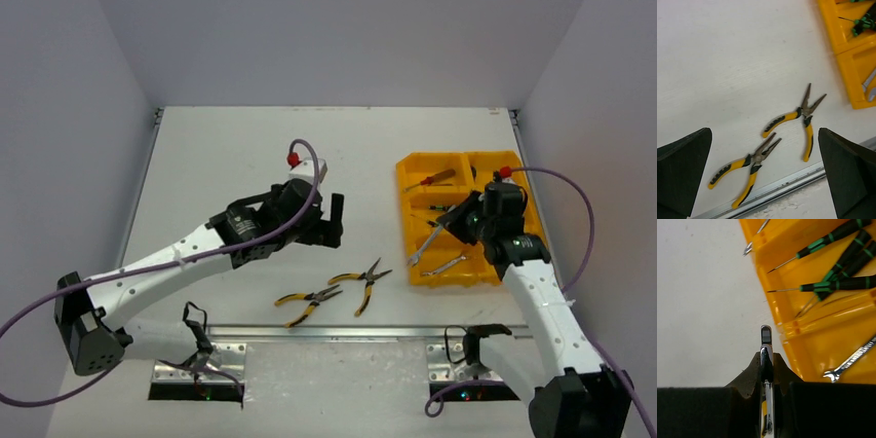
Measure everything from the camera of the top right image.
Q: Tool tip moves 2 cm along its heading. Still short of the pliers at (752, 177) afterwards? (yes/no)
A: Yes
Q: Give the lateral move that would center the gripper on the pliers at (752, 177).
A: Around 29 mm left.
